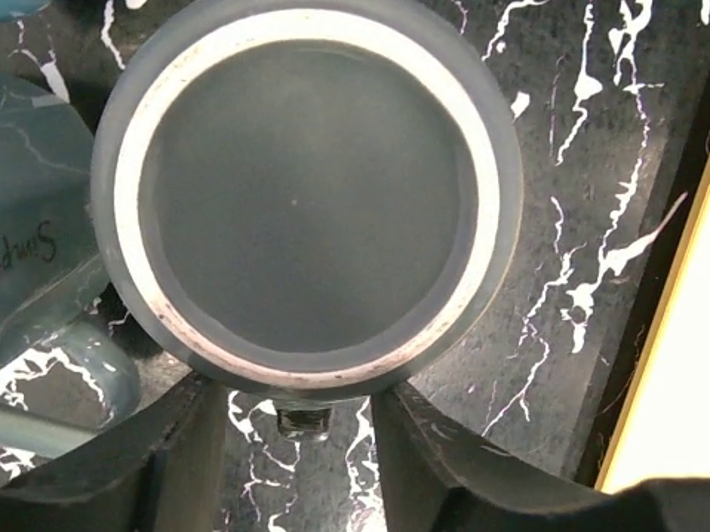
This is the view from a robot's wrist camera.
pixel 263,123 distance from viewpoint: 103 mm
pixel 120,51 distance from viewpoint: 175 mm
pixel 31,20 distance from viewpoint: 171 mm
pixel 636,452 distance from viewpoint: 225 mm
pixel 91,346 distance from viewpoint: 178 mm
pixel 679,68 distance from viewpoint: 189 mm
